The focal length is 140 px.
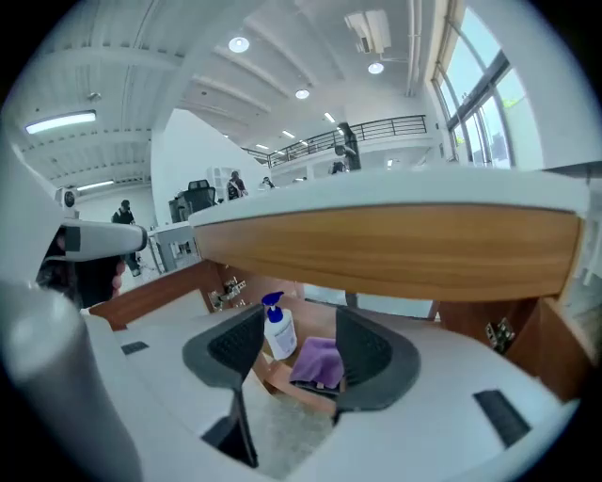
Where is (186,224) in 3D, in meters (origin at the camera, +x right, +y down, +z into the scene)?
(-0.765, -0.088, 0.781)

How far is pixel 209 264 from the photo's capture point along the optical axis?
0.278 meters

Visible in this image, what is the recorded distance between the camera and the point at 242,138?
740.5cm

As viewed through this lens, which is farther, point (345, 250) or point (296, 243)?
point (296, 243)

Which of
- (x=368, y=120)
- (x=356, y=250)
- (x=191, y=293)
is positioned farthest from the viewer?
(x=368, y=120)

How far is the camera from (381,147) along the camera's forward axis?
444.5 cm

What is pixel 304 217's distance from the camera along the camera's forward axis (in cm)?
12.0

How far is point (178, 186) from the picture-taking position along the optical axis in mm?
2369

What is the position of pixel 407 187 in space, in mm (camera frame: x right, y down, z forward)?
(67, -32, 75)

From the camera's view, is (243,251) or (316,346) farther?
(316,346)

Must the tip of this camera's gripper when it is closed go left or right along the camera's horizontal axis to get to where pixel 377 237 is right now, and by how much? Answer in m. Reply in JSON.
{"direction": "right", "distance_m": 0.060}

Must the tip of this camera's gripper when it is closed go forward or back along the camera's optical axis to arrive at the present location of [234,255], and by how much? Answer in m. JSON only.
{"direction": "forward", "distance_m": 0.088}

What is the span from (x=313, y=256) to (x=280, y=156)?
27.114ft

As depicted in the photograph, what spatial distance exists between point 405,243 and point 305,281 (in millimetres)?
95

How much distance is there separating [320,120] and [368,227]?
8.927m

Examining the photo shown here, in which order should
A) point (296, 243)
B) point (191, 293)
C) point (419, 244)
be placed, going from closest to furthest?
point (419, 244)
point (296, 243)
point (191, 293)

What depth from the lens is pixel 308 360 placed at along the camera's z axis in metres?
0.239

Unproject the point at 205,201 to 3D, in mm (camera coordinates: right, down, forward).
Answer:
(-1587, -588, 2018)

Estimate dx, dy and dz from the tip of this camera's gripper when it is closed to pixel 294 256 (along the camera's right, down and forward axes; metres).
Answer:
(0.000, -0.035, 0.029)

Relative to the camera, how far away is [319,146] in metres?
6.006

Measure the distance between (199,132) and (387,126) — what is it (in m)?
6.327

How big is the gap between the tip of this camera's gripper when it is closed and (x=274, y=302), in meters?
0.174

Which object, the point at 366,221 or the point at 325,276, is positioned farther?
the point at 325,276

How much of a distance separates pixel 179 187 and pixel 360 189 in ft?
12.183

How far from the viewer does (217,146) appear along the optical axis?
3301 millimetres

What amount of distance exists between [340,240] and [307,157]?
6.893 meters

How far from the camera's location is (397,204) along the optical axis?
0.267ft
